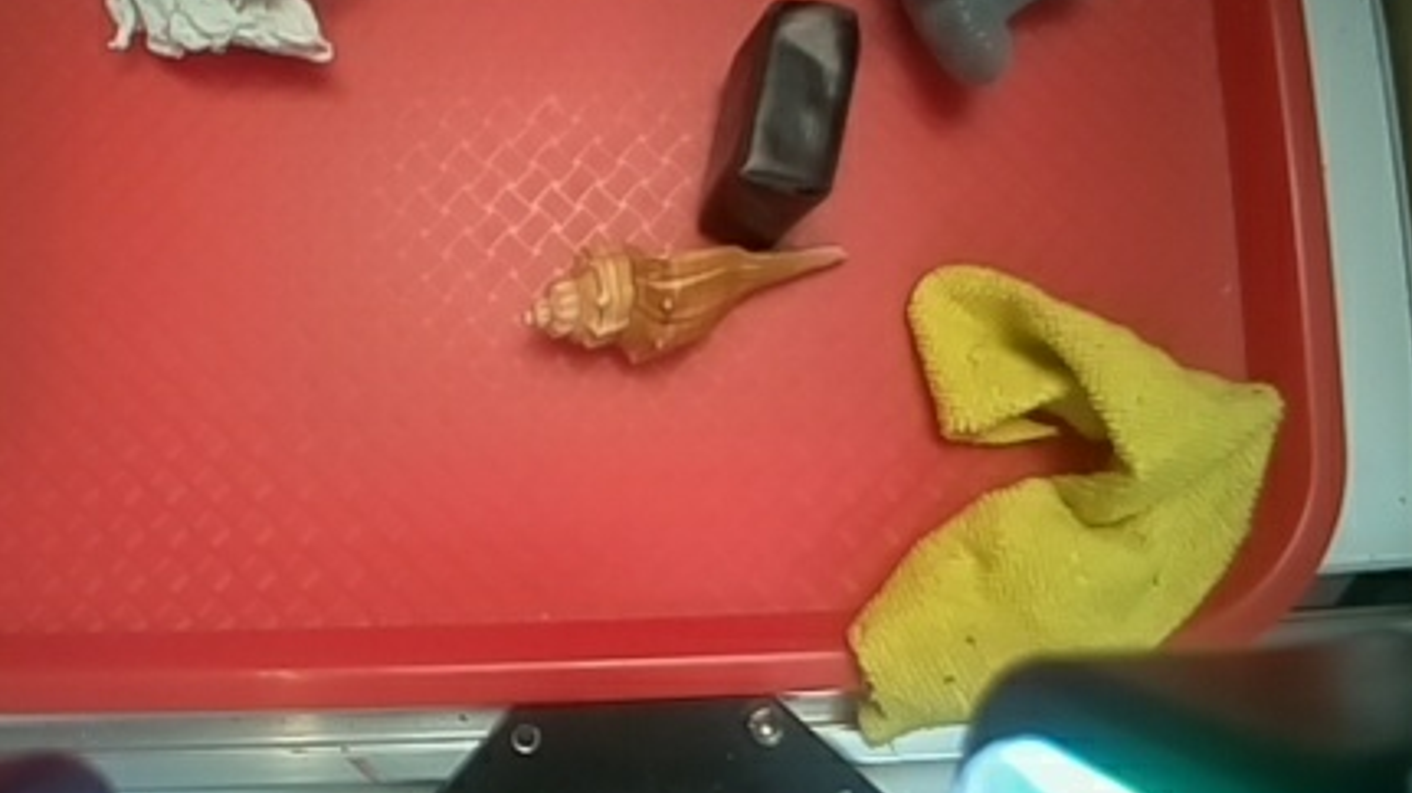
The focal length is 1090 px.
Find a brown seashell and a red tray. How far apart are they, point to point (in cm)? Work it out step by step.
Brown seashell: pixel (663, 293), depth ≈ 26.3 cm
Red tray: pixel (135, 489), depth ≈ 27.7 cm
Gap across the image ≈ 14.3 cm
Depth gap = 27.7 − 26.3 = 1.4 cm
Total distance = √(gap across the image² + depth gap²) = √(14.3² + 1.4²) = 14.4 cm
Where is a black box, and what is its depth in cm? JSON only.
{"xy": [778, 119], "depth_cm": 24.7}
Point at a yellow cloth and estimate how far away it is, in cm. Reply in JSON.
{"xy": [1066, 496], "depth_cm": 26.6}
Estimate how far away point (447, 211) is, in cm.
28.2
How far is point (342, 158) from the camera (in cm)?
28.2
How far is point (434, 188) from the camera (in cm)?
28.2
